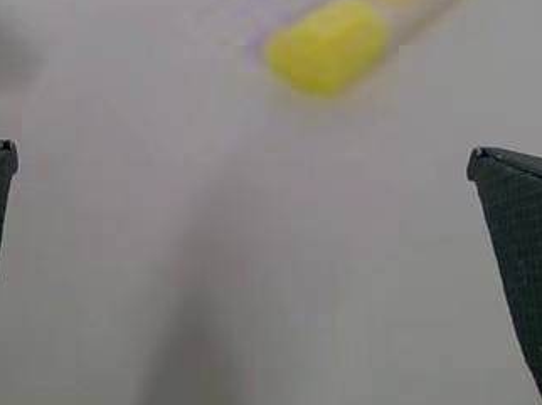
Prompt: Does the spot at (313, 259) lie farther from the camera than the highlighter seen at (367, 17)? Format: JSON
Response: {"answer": false}

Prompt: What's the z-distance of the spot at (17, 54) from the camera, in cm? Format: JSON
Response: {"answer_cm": 20.5}

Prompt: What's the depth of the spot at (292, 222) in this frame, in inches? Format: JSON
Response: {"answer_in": 6.5}

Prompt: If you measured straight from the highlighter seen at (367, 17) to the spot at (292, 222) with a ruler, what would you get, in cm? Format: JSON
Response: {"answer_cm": 10.2}

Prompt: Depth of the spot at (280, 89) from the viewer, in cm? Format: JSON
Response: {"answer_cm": 20.6}

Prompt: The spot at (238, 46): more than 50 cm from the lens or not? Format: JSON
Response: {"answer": false}

